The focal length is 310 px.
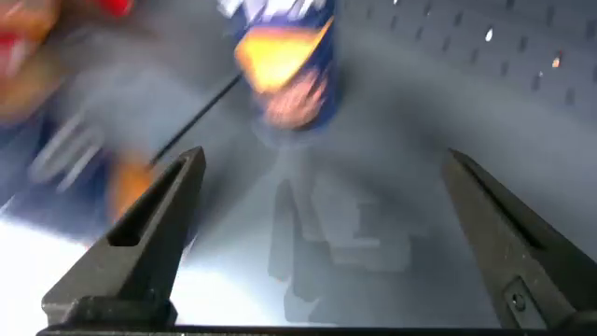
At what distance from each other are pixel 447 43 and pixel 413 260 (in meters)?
0.19

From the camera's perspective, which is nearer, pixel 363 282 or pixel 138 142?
pixel 363 282

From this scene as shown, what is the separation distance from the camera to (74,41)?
1.004ft

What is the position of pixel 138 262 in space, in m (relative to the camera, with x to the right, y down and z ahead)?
(-0.038, 0.022, 0.072)

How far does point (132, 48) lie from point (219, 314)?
26.1 cm

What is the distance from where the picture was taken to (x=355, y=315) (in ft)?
0.60

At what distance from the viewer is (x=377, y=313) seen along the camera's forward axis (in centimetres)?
18.5

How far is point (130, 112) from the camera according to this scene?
26.3 centimetres

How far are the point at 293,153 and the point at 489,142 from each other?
14.8 cm

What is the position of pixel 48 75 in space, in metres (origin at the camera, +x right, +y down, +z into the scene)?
(-0.236, -0.090, 0.287)

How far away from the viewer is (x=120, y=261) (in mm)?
72

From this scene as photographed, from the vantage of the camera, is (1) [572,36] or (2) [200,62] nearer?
(1) [572,36]

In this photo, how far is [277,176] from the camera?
0.747ft

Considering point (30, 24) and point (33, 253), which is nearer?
point (33, 253)

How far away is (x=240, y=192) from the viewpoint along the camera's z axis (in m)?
0.22

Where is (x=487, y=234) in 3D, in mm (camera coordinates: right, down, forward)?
(57, 20, 94)

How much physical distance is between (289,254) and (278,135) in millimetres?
93

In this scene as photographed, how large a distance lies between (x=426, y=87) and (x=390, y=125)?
0.166 feet

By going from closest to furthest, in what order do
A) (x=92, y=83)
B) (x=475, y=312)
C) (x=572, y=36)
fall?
(x=475, y=312) < (x=572, y=36) < (x=92, y=83)

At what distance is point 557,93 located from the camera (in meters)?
0.24

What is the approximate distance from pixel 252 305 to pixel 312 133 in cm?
13.0

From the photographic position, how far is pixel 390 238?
0.670 ft

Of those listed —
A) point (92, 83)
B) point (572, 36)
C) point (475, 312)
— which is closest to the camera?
point (475, 312)
